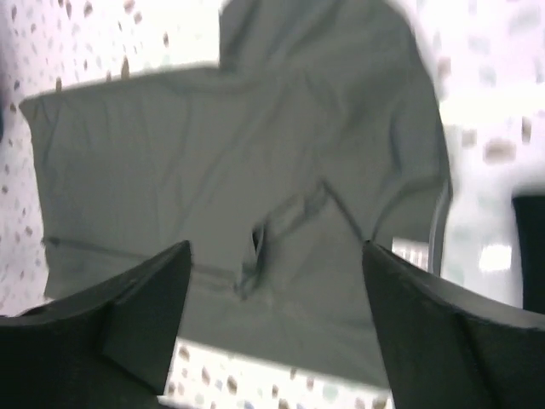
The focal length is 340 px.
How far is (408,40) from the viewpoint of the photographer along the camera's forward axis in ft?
0.866

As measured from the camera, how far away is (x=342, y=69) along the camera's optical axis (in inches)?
11.44

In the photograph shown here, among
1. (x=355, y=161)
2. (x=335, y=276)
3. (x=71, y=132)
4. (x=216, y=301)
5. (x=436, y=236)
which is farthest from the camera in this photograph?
(x=71, y=132)

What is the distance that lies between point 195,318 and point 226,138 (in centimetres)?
22.4

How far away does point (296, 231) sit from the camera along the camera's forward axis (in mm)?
334

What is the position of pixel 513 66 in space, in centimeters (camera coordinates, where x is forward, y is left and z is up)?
(23.6, -16.7, 10.3)

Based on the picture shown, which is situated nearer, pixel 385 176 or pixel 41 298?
pixel 385 176

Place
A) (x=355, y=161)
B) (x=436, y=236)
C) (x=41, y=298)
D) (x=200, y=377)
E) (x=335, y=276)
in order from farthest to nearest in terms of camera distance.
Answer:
(x=41, y=298)
(x=200, y=377)
(x=335, y=276)
(x=355, y=161)
(x=436, y=236)

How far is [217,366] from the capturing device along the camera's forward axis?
1.347ft

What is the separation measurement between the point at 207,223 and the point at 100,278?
0.230 meters

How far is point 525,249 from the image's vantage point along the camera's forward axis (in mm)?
235

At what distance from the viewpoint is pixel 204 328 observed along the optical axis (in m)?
0.411

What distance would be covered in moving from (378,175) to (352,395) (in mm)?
221

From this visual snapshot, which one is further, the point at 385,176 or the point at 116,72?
the point at 116,72

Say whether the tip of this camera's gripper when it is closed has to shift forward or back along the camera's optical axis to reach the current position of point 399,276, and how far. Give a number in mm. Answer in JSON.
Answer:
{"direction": "back", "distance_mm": 47}

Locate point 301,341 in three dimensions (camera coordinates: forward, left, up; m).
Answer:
(0.350, -0.023, -0.138)

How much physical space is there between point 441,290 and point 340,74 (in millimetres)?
247

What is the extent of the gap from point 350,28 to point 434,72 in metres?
0.080

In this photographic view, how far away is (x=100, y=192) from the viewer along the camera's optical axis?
46.3 centimetres

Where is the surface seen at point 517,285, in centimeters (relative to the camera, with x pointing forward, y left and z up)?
(25.4, -18.3, -5.8)

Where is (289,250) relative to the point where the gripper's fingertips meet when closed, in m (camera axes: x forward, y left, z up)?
(0.191, -0.012, -0.024)

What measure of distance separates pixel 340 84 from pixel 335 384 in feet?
0.958

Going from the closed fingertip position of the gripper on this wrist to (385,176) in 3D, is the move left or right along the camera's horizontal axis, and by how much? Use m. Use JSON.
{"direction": "right", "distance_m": 0.092}

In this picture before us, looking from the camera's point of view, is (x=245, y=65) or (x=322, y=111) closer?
(x=322, y=111)

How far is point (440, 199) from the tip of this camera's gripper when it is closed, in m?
0.181

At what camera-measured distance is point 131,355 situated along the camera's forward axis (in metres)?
0.088

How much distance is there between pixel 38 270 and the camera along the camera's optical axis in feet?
1.868
